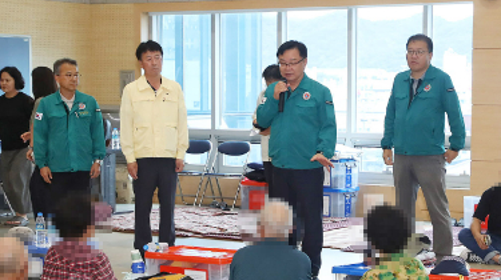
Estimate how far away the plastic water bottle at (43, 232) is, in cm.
705.1
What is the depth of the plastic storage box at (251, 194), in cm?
1113.7
